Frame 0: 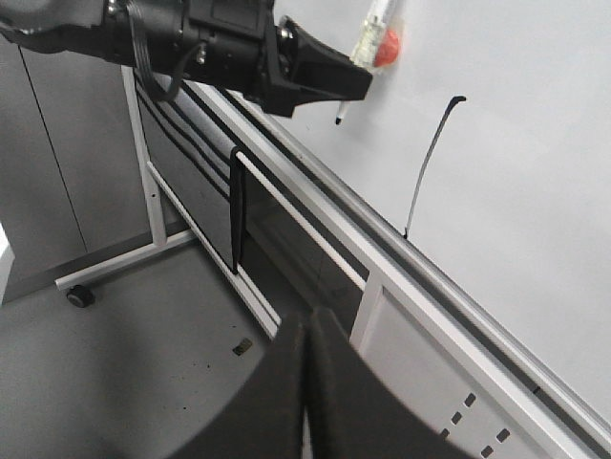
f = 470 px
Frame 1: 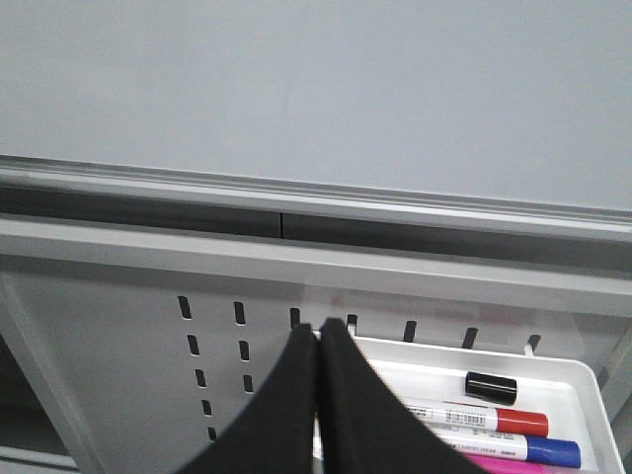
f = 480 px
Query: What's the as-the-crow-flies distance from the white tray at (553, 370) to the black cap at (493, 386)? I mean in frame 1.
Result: The real-world distance between the white tray at (553, 370) and the black cap at (493, 386) is approximately 1.8 inches.
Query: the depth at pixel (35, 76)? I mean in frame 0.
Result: Pixel (35, 76) lies at roughly 35.2 inches from the camera.
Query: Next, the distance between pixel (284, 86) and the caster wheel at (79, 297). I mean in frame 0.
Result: As the crow flies, pixel (284, 86) to the caster wheel at (79, 297) is 47.2 inches.
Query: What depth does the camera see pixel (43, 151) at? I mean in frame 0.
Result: The distance from the camera to pixel (43, 151) is 39.5 inches.
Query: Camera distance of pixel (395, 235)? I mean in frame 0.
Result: The camera is separated from pixel (395, 235) by 17.4 inches.
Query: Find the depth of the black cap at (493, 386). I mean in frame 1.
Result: The black cap at (493, 386) appears at a camera distance of 13.3 inches.
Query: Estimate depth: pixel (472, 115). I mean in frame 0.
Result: Pixel (472, 115) is at a depth of 12.9 inches.
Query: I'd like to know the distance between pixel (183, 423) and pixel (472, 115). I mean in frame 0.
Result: Pixel (472, 115) lies at a distance from pixel (183, 423) of about 39.9 inches.
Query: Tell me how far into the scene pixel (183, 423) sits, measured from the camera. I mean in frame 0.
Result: Pixel (183, 423) sits 42.7 inches from the camera.
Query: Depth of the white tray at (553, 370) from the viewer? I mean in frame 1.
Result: As far as I can tell, the white tray at (553, 370) is 13.6 inches from the camera.
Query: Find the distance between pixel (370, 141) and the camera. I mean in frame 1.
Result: The camera is separated from pixel (370, 141) by 9.9 inches.
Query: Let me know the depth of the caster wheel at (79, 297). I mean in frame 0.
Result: Relative to the camera, the caster wheel at (79, 297) sits at a depth of 50.1 inches.
